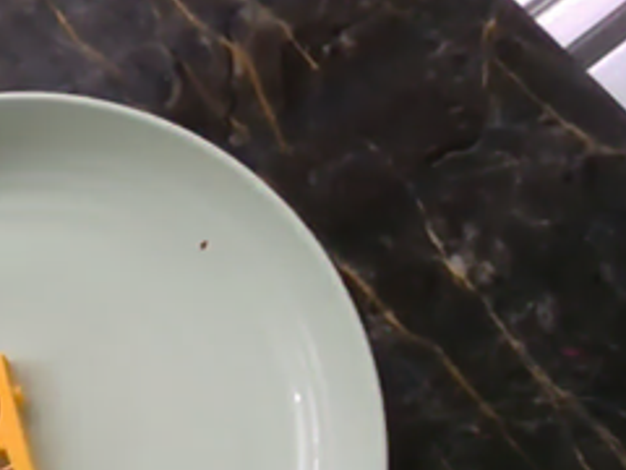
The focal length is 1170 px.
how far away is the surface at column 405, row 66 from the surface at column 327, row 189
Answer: 0.047 m
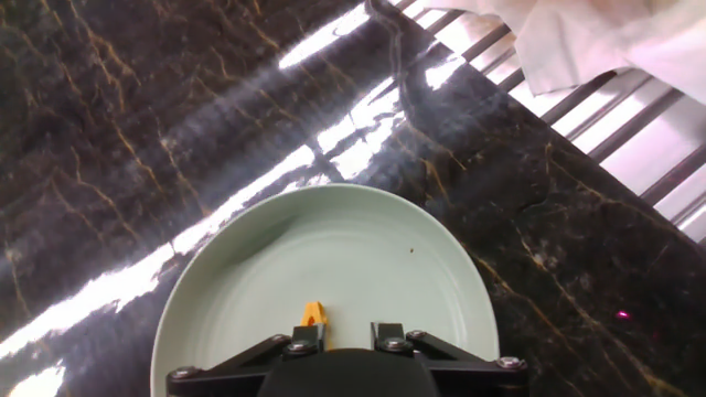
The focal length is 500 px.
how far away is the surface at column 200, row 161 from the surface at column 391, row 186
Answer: 0.145 m
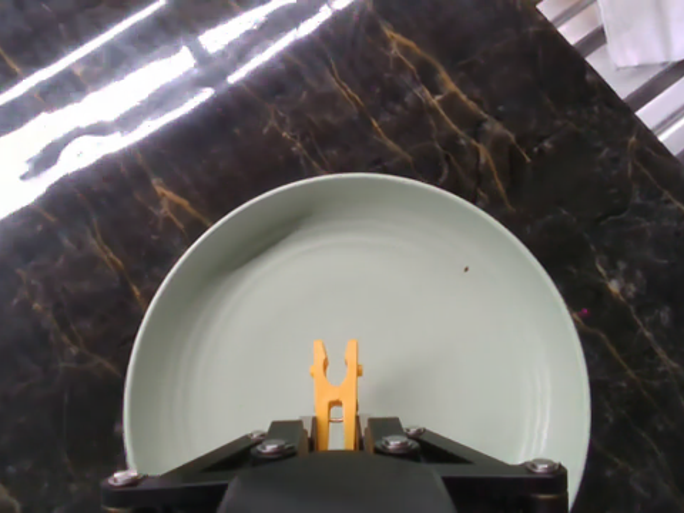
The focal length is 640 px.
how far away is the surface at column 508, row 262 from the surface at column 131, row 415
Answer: 0.178 m
